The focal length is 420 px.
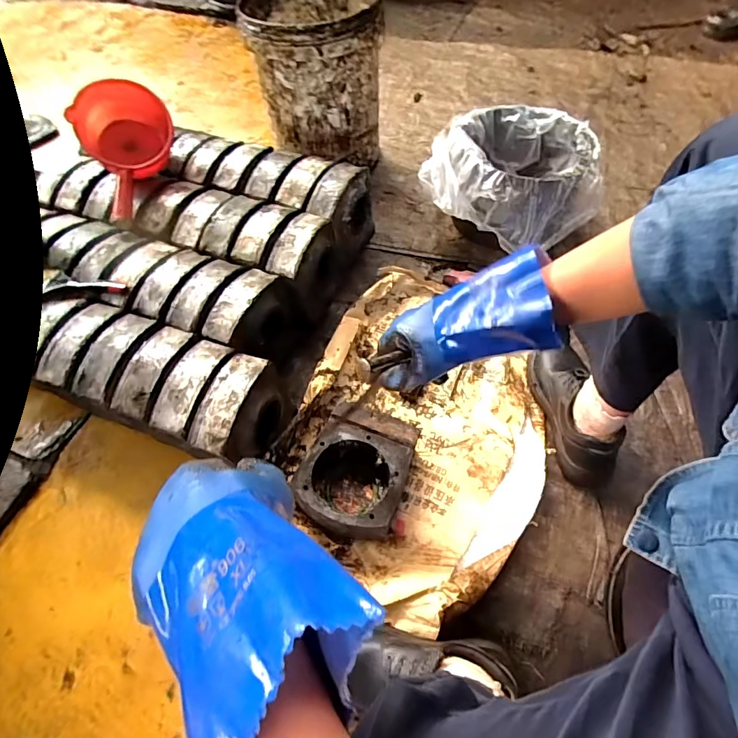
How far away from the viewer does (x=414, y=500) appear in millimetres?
663

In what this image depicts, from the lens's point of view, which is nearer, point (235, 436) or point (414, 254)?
point (235, 436)

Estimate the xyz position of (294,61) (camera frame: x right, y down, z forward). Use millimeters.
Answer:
(-140, -581, 797)

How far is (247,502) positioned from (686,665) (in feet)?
1.03

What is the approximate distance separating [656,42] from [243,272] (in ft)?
4.13

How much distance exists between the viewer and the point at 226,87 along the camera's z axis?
125.0 centimetres

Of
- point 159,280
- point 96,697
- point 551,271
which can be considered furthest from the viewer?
point 159,280

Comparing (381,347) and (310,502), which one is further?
(310,502)

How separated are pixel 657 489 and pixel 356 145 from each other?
2.964 ft

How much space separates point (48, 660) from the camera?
0.58 m

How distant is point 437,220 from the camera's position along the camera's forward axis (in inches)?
37.81

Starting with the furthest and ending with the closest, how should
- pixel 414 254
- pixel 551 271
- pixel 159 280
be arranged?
pixel 414 254, pixel 159 280, pixel 551 271

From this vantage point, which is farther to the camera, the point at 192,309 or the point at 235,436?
the point at 192,309

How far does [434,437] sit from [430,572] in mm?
212

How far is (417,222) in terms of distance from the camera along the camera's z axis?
37.98 inches

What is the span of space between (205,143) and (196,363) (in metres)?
0.54

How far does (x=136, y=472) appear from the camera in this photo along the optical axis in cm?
72.3

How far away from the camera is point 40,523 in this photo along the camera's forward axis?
2.193 ft

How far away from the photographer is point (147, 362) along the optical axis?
626mm

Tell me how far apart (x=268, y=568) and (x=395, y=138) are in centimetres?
114.9

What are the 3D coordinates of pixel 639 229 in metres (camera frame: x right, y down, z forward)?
(0.210, -0.108, 0.328)

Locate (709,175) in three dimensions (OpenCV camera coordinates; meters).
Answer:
(0.237, -0.135, 0.294)

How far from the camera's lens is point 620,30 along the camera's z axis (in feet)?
3.73
